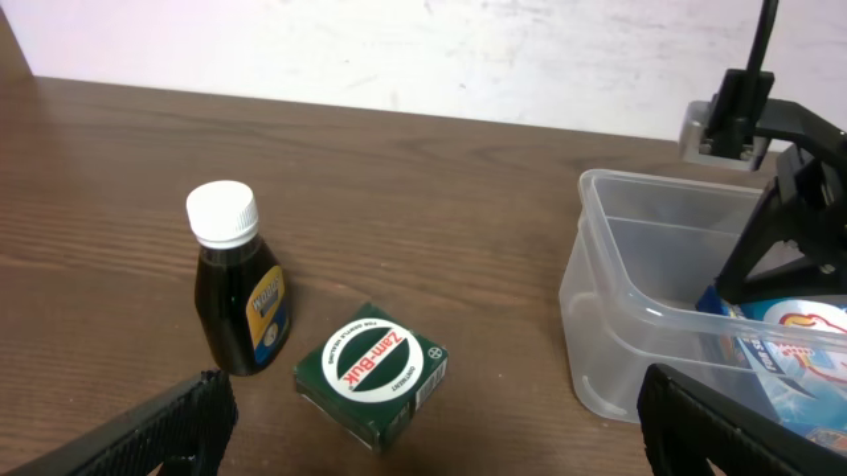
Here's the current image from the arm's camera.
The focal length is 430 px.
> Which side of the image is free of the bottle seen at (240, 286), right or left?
right
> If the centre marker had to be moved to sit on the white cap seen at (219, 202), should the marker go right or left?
left
